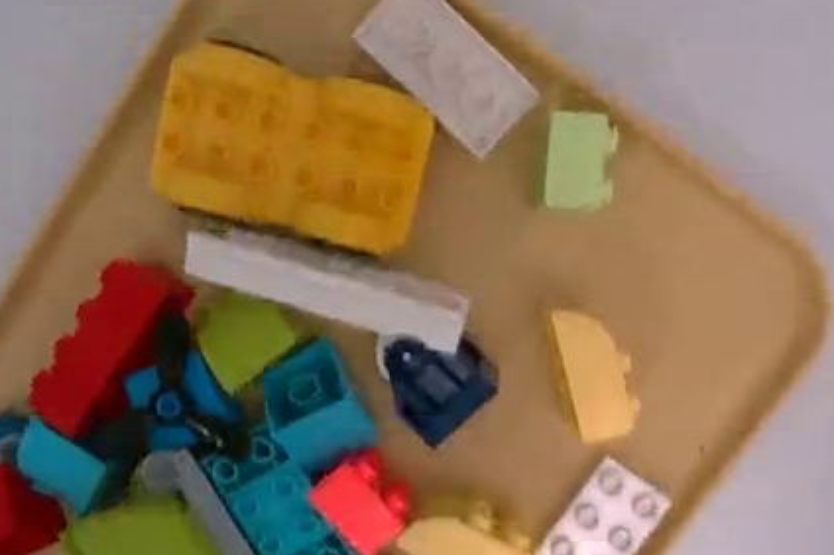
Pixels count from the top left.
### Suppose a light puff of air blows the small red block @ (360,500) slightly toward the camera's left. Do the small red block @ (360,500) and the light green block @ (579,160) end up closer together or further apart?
Further apart

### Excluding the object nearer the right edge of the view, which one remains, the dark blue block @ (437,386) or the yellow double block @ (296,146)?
The yellow double block

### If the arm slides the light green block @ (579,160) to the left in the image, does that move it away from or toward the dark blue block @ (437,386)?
Toward

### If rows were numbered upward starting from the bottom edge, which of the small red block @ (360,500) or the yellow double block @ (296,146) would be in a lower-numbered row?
The small red block

